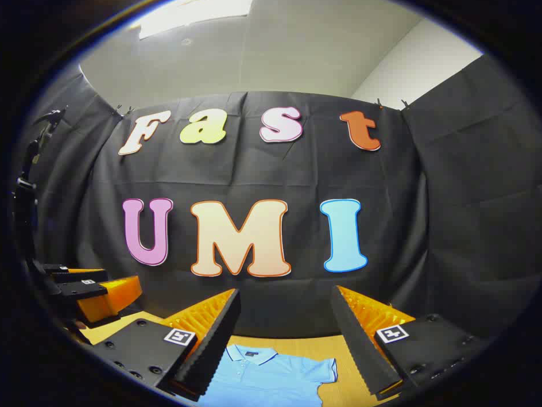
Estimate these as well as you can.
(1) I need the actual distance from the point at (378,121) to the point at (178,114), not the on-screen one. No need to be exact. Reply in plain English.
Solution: The point at (178,114) lies at a distance from the point at (378,121) of about 1.13 m.
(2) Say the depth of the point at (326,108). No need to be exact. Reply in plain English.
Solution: From where the picture was taken, the point at (326,108) is about 0.89 m away.
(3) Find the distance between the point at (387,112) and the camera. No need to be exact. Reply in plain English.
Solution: The range from the camera to the point at (387,112) is 0.92 m.
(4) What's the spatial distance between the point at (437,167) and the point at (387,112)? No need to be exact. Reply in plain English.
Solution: The distance separating the point at (437,167) and the point at (387,112) is roughly 0.58 m.
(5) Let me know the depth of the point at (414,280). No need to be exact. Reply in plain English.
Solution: The point at (414,280) has a depth from the camera of 0.56 m.
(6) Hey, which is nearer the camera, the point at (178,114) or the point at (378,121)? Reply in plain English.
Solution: Of the point at (178,114) and the point at (378,121), the camera is closer to the point at (178,114).
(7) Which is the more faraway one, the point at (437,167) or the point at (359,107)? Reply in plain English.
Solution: Between the point at (437,167) and the point at (359,107), the more distant from the lens is the point at (359,107).
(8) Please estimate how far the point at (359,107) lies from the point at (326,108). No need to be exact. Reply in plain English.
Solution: The distance of the point at (359,107) from the point at (326,108) is about 0.26 m.
